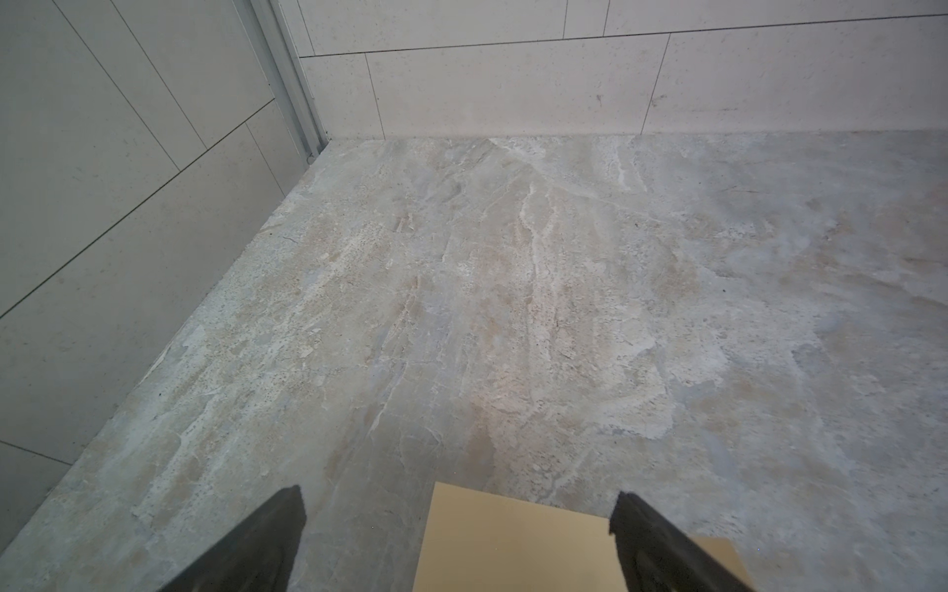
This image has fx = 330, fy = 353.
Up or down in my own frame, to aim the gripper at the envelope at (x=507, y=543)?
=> down
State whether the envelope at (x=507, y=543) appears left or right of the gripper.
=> right
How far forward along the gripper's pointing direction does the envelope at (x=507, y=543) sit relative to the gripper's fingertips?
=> roughly 0.025 m
